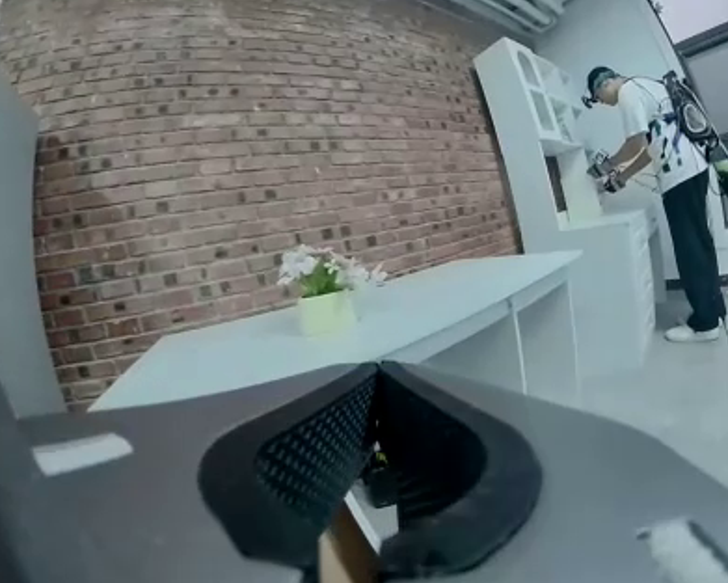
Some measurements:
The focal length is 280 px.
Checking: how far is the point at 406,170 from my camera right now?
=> 45.7 inches
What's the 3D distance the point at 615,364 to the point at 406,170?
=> 56.2 inches
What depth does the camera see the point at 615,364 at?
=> 44.8 inches
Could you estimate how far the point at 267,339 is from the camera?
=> 24.1 inches
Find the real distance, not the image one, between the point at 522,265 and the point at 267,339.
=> 29.8 inches
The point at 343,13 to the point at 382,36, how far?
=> 9.3 inches
